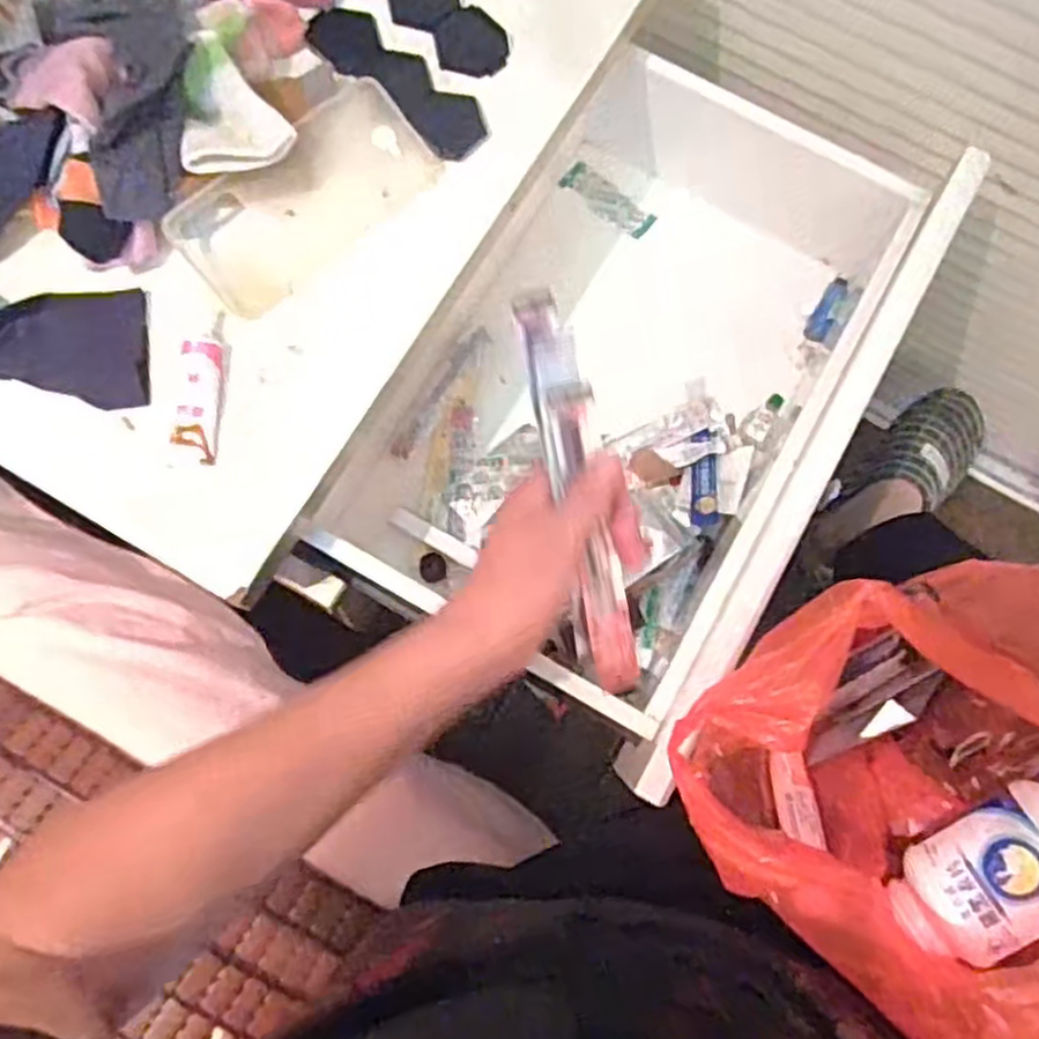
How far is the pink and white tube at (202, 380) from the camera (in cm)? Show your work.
Opposite edges: (218, 313), (201, 466)
True size ≈ 9.4 cm
Apparent size = sqrt((218 - 201)^2 + (466 - 313)^2) = 154 px
Focal length ≈ 850 px
Depth = focal length * true size / apparent size = 850 * 9.4 / 154 = 51.9 cm
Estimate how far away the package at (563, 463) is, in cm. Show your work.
Opposite edges: (540, 290), (614, 693)
True size ≈ 22.1 cm
Apparent size = sqrt((614 - 540)^2 + (693 - 290)^2) = 410 px
Depth = focal length * true size / apparent size = 850 * 22.1 / 410 = 45.8 cm
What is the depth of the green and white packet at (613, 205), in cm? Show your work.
Opposite edges: (566, 170), (647, 232)
True size ≈ 9.1 cm
Apparent size = sqrt((647 - 566)^2 + (232 - 170)^2) = 102 px
Depth = focal length * true size / apparent size = 850 * 9.1 / 102 = 75.8 cm
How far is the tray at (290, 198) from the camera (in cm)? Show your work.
Opposite edges: (197, 274), (404, 115)
True size ≈ 16.7 cm
Apparent size = sqrt((404 - 197)^2 + (274 - 115)^2) = 261 px
Depth = focal length * true size / apparent size = 850 * 16.7 / 261 = 54.4 cm
